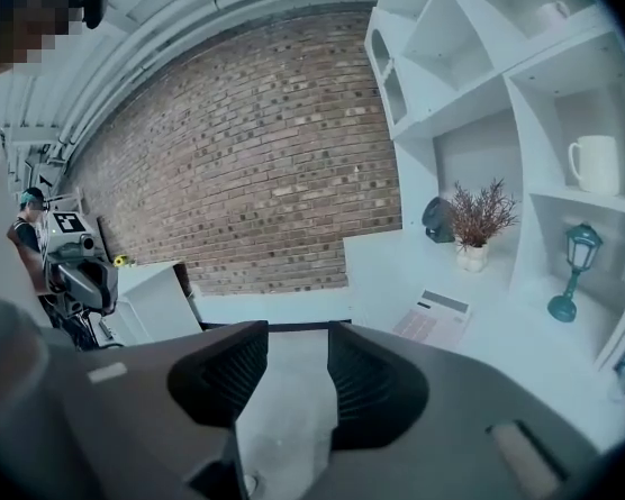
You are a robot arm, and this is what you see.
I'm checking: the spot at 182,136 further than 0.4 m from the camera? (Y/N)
Y.
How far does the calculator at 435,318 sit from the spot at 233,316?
1.515 m.
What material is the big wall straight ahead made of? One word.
Brick
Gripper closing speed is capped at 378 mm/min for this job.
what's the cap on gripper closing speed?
The gripper closing speed is capped at 378 mm/min.
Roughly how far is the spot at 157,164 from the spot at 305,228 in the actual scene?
1.348 m.
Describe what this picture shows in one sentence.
A wrist camera looks past two dark gripper jaws at a brick wall, with white shelves on the right holding a mug, a lantern-style lamp and a potted plant, and a person next to robotic equipment on the left.
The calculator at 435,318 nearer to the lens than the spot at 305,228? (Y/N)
Y.
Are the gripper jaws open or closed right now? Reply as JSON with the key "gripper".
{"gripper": "open"}
